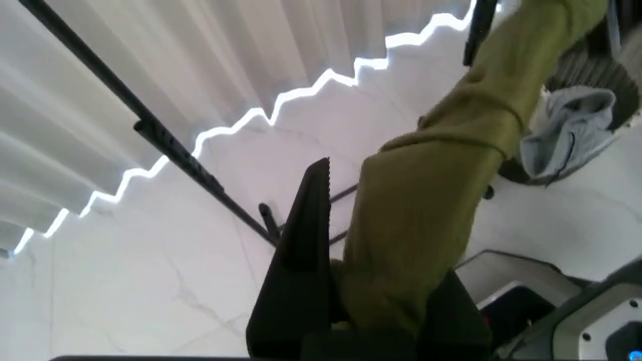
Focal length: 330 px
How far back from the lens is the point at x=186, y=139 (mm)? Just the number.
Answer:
1452
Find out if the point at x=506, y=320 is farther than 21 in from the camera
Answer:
yes
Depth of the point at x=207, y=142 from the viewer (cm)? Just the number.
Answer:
151.2
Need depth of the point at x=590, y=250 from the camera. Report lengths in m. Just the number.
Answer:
0.978
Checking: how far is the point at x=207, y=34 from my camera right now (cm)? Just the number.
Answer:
115.6
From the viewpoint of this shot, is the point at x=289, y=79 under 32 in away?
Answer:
no
